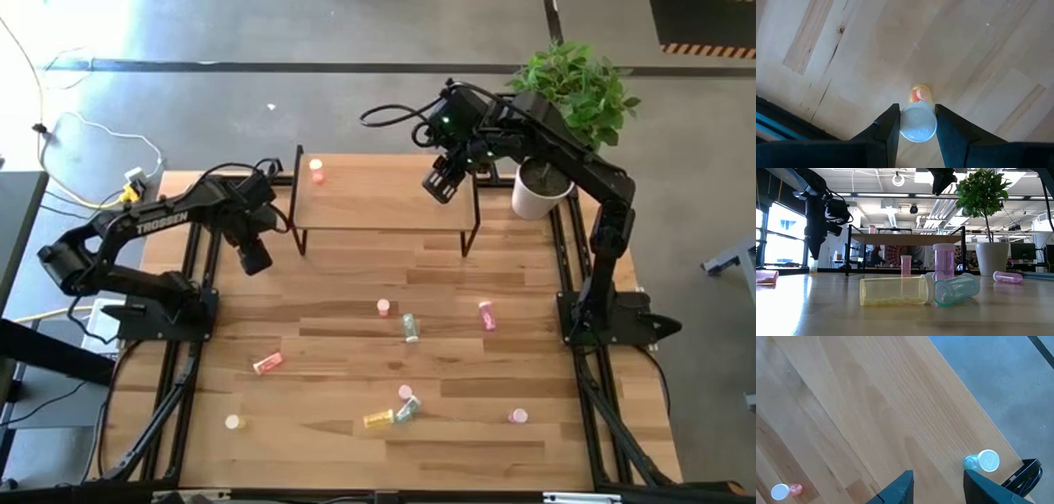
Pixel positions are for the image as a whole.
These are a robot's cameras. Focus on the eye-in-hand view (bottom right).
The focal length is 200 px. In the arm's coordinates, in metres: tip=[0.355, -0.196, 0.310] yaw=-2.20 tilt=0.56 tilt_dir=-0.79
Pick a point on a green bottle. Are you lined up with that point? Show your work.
Green bottle: at (982, 461)
Spot straight below the gripper: (918, 480)
Offset right in the picture ≈ 0.069 m
Offset up in the picture ≈ 0.022 m
Picture right, in the arm's axes = (cos(yaw), sin(yaw)) = (cos(-2.20), sin(-2.20)) = (-0.589, -0.808)
Picture up, in the arm's axes = (-sin(yaw), cos(yaw)) = (0.808, -0.589)
Move = offset right · picture right + offset up · picture up = 0.069 · (-0.589, -0.808) + 0.022 · (0.808, -0.589) = (-0.023, -0.069) m
Target = tip + move = (0.355, -0.196) + (-0.023, -0.069) = (0.332, -0.265) m
Length of the move = √((-0.023)² + (-0.069)²) = 0.073 m
Lined up (within 0.02 m)? 0.073 ≥ 0.02, so no
